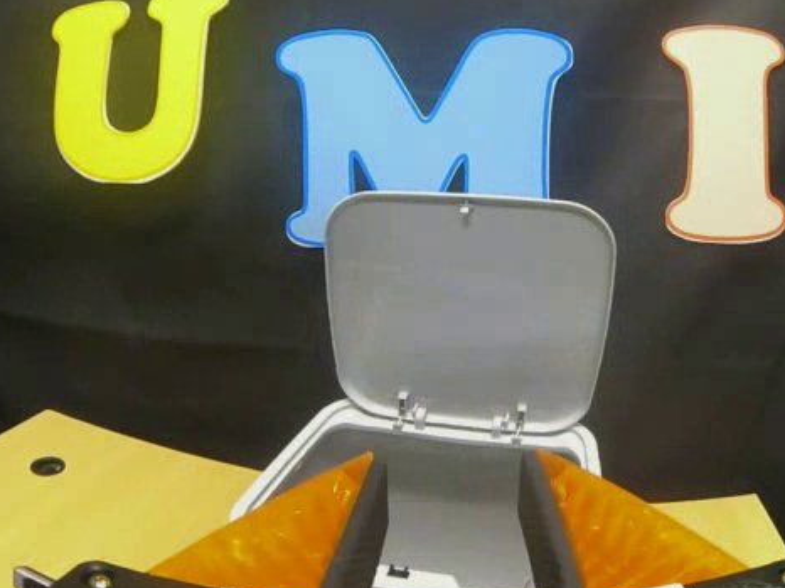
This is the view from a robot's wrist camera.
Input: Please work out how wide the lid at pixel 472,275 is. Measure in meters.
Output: It's about 0.198 meters across.
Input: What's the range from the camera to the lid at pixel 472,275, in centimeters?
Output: The depth is 35.6 centimeters.
